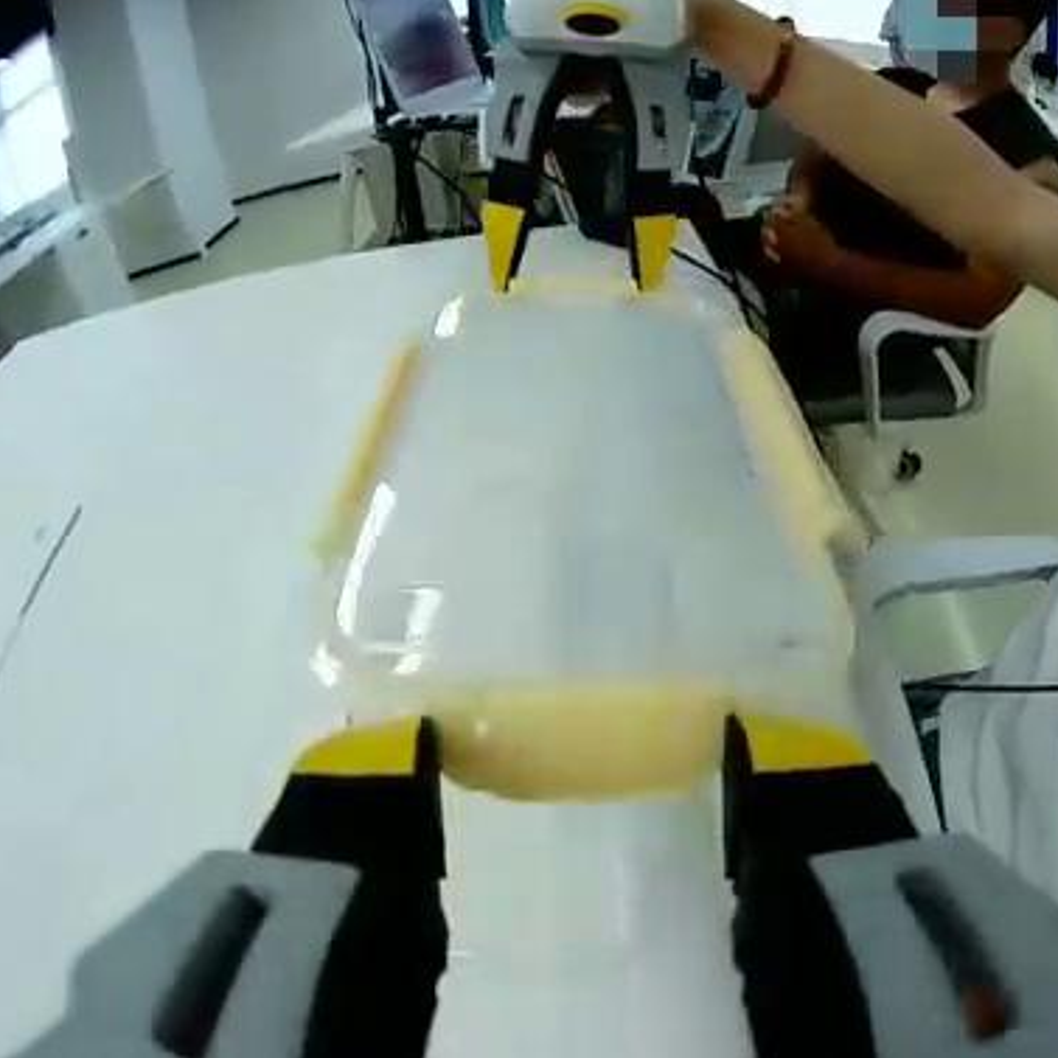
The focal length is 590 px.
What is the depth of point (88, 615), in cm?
29.0
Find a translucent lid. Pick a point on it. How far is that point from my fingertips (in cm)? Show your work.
Where the fingertips would meet: at (560, 672), depth ≈ 12.4 cm
Translucent lid: at (565, 500), depth ≈ 16.4 cm
Forward = object depth - fingertip depth = 16.4 - 12.4 = 4.0 cm
Right of the fingertips ≈ 0.1 cm
Down from the fingertips ≈ -3.5 cm
Distance = sqrt(forward^2 + right^2 + down^2) = sqrt(4.0^2 + 0.1^2 + (-3.5)^2) = 5.3 cm
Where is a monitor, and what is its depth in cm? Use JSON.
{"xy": [408, 23], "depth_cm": 66.8}
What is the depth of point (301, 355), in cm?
51.3
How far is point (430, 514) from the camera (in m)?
0.160
